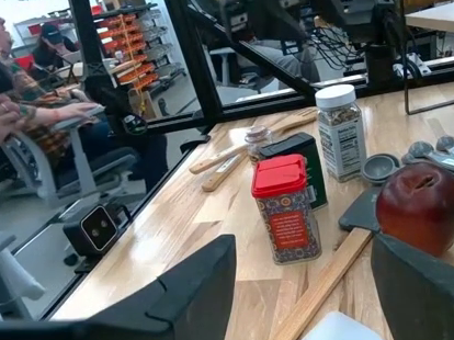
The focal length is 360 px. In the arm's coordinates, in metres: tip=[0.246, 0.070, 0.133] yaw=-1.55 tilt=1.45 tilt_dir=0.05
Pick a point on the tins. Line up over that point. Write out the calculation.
Tins: at (285, 205)
Where the gripper would land: below the picture
Gap right in the picture ≈ -0.020 m
Gap up in the picture ≈ 0.173 m
Picture right, in the arm's axes = (cos(yaw), sin(yaw)) = (cos(-1.55), sin(-1.55)) = (0.021, -1.000)
Picture up, in the arm's axes = (-sin(yaw), cos(yaw)) = (1.000, 0.021)
Move = gap right * picture right + gap up * picture up = -0.020 * (0.021, -1.000) + 0.173 * (1.000, 0.021) = (0.173, 0.024) m
Goal = tip + move = (0.246, 0.070) + (0.173, 0.024) = (0.419, 0.094) m
Distance to move = sqrt(0.173^2 + 0.024^2) = 0.175 m
Lined up already (within 0.02 m)? 0.175 >= 0.02, so no
